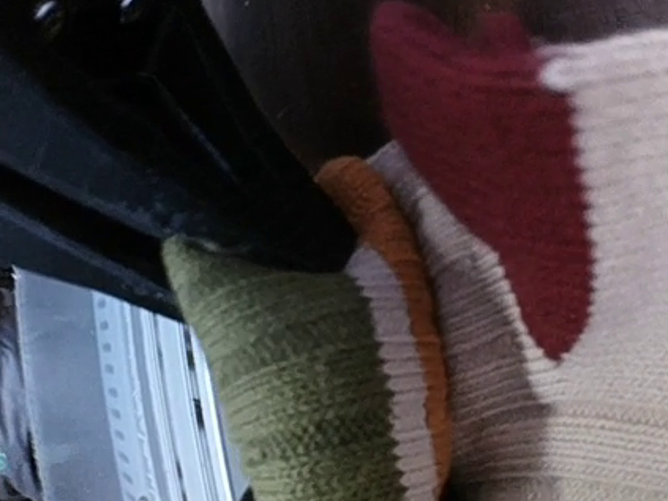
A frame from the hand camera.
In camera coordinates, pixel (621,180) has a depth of 61 millimetres.
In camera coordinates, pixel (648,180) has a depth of 59 millimetres.
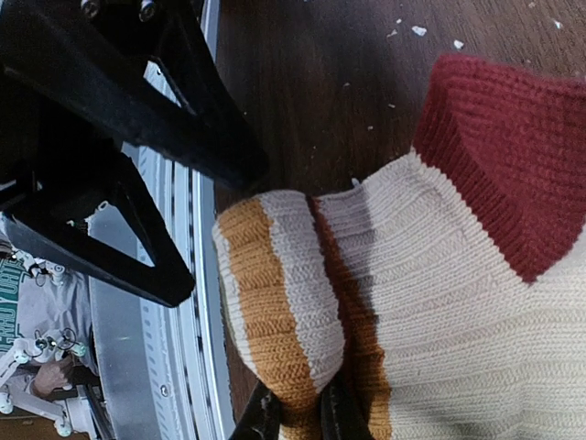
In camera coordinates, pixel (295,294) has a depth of 74 millimetres.
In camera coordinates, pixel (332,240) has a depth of 87 millimetres.
